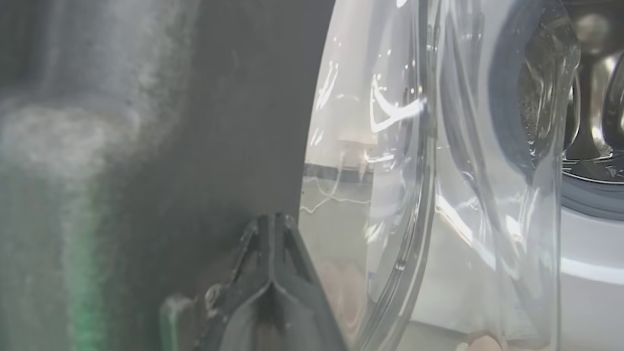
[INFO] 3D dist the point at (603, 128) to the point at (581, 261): 40.3 centimetres
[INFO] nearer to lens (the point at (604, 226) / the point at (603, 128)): The point at (604, 226)
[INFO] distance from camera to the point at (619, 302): 49.9 centimetres
